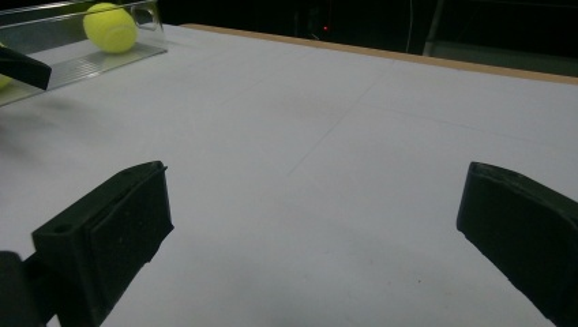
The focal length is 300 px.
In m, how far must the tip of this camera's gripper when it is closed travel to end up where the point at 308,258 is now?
0.064

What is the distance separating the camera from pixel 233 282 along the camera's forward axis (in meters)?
0.148

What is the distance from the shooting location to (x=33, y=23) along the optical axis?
1.009 feet

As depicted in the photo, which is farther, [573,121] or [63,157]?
[573,121]

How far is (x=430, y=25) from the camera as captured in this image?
4.587 feet

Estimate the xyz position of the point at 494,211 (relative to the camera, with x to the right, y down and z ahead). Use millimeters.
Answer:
(50, 12, 72)

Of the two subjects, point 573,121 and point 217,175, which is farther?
point 573,121

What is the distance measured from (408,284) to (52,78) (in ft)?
1.363

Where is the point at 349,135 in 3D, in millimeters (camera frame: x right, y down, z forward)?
(53, -24, 255)

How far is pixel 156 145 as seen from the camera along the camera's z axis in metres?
0.249

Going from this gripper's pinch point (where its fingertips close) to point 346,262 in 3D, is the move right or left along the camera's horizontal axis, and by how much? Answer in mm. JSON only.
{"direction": "right", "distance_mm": 22}

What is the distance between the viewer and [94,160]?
235 millimetres

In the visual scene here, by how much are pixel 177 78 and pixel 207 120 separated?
12.5 centimetres

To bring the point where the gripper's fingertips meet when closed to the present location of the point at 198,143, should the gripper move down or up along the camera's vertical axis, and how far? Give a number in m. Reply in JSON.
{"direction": "up", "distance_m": 0.023}

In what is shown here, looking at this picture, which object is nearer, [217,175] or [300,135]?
[217,175]

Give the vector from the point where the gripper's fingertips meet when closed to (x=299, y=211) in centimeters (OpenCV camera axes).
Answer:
(-0.2, 2.4, 7.4)

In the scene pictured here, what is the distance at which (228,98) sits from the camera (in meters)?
0.319

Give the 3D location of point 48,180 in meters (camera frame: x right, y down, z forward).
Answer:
(-0.176, 0.013, 0.216)

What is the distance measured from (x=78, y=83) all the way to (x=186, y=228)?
0.991 feet

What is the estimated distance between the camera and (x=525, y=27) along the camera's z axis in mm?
1243

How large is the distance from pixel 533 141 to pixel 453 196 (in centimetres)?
11.5

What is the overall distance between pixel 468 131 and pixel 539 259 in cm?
22.6

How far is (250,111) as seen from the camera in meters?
0.295

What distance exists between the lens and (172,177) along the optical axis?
8.44 inches

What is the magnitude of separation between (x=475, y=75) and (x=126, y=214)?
41.0cm

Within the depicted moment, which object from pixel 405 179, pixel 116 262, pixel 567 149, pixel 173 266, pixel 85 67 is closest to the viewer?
pixel 116 262

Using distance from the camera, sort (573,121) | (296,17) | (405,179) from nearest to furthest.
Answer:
(405,179)
(573,121)
(296,17)
